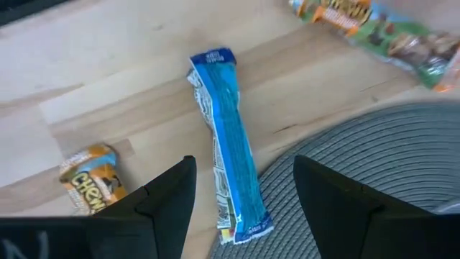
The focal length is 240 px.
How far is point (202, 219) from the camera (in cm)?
17.5
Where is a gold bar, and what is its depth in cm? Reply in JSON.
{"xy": [90, 176], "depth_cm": 15.0}
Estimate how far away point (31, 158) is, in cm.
16.0
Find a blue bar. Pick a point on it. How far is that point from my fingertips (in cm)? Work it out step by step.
Where the fingertips would meet: at (251, 167), depth: about 10.9 cm
Blue bar: at (229, 176), depth: about 14.7 cm
Forward = object depth - fingertip depth = 14.7 - 10.9 = 3.8 cm
Right of the fingertips: about -1.0 cm
Down from the fingertips: about 1.3 cm
Distance = sqrt(forward^2 + right^2 + down^2) = sqrt(3.8^2 + (-1.0)^2 + 1.3^2) = 4.1 cm
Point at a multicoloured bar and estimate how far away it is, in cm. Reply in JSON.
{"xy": [374, 21], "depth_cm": 14.6}
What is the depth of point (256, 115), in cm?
17.0
